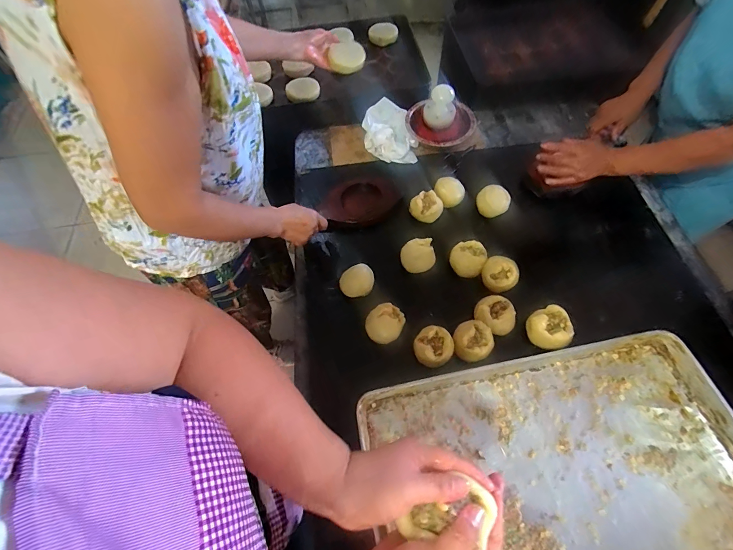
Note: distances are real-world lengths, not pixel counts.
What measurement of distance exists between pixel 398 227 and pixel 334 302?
24.2 centimetres

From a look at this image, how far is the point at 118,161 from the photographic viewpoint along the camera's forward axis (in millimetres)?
489

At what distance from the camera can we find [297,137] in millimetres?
1014

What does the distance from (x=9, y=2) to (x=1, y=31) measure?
63 mm

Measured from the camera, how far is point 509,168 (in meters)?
0.907

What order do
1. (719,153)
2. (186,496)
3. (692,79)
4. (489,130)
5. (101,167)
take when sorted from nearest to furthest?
(186,496) < (101,167) < (719,153) < (692,79) < (489,130)

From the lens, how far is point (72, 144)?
470mm

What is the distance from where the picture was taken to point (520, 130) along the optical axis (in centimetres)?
101.0

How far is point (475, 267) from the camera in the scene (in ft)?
2.390

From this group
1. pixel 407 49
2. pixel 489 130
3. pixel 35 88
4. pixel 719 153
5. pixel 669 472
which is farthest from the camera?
pixel 407 49

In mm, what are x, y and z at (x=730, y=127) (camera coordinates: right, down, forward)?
(682, -275, 639)

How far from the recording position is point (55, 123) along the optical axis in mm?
450

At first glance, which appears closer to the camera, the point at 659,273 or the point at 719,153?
the point at 719,153

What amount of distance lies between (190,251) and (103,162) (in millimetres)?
203

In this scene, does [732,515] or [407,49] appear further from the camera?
[407,49]

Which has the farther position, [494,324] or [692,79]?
[692,79]

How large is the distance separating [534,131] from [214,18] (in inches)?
34.46

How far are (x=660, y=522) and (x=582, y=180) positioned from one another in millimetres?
676

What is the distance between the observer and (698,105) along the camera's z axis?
0.752m

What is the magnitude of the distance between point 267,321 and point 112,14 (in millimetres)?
825

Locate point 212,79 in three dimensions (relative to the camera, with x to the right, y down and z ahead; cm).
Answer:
(-19.7, -24.9, 43.5)

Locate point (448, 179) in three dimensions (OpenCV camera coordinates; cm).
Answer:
(19.6, -22.9, 82.3)

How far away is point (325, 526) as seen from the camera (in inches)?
23.30
